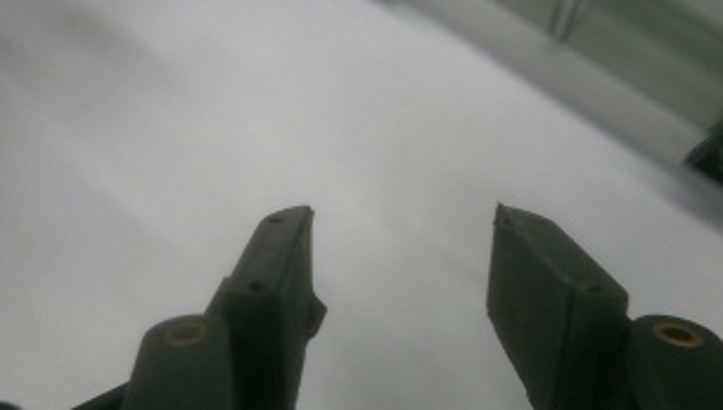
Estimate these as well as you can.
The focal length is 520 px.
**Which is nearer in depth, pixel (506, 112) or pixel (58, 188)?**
pixel (506, 112)

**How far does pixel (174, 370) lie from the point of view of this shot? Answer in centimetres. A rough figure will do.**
6 cm

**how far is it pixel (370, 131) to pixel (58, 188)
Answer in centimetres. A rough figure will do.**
11 cm

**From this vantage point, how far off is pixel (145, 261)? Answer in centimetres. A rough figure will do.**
17 cm

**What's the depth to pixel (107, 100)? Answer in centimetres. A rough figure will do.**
18 cm

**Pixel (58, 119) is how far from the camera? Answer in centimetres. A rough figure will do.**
18 cm

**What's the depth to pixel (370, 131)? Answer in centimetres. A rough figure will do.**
16 cm

